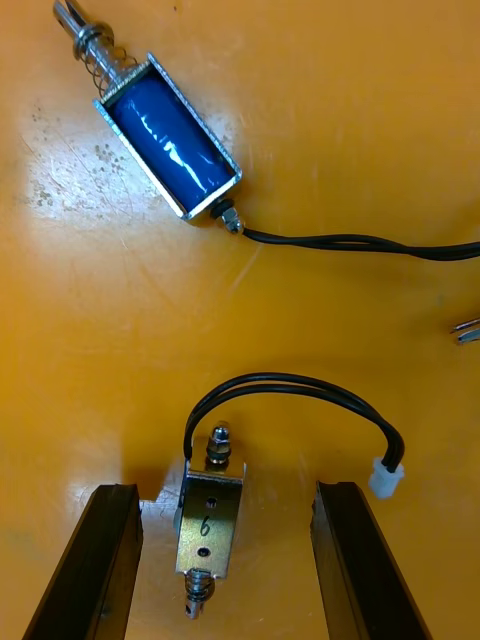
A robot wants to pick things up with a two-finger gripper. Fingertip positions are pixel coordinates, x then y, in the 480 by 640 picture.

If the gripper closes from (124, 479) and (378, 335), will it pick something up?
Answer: Yes

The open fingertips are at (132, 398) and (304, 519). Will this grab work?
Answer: Yes

